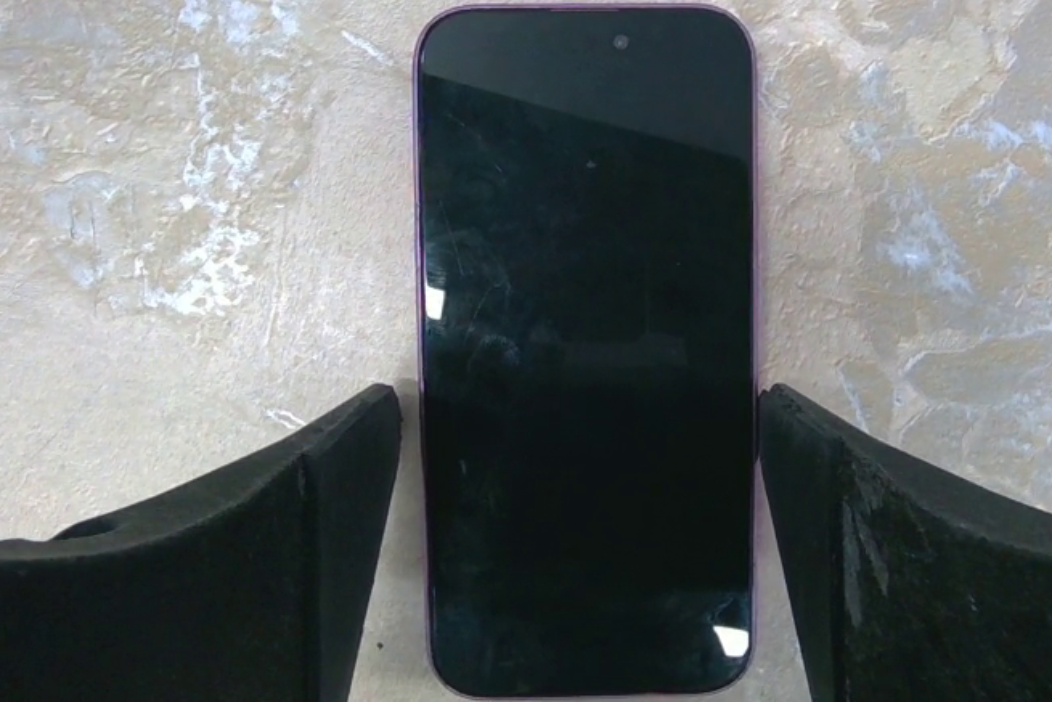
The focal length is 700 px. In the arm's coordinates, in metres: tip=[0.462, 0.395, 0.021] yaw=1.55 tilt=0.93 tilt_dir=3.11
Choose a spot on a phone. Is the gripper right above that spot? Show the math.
Phone: pixel (590, 272)
Spot straight below the gripper: (578, 399)
Offset right in the image ≈ 0.002 m
Offset up in the image ≈ 0.026 m
Image right, in the arm's axes = (cos(yaw), sin(yaw)) = (cos(1.55), sin(1.55)) = (0.021, 1.000)
Image up, in the arm's axes = (-sin(yaw), cos(yaw)) = (-1.000, 0.021)
Move = offset right × image right + offset up × image up = 0.002 × (0.021, 1.000) + 0.026 × (-1.000, 0.021) = (-0.026, 0.003) m
Goal = tip + move = (0.462, 0.395) + (-0.026, 0.003) = (0.436, 0.398) m
Distance to move = √((-0.026)² + 0.003²) = 0.026 m
Lined up (within 0.02 m)? 0.026 ≥ 0.02, so no
